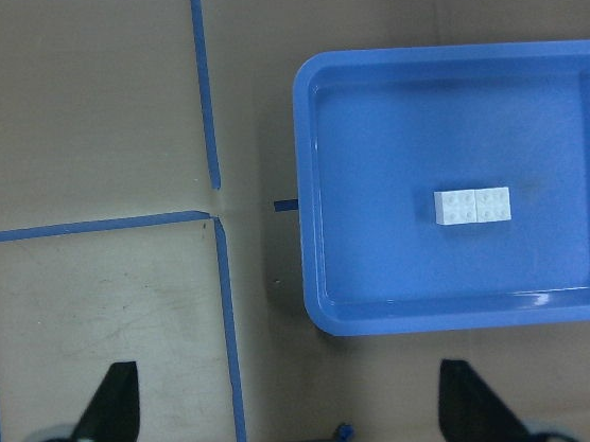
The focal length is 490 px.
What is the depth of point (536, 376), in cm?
49.3
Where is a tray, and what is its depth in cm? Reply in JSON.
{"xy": [400, 124], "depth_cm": 48.9}
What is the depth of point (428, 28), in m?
0.490
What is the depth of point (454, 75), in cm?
48.7
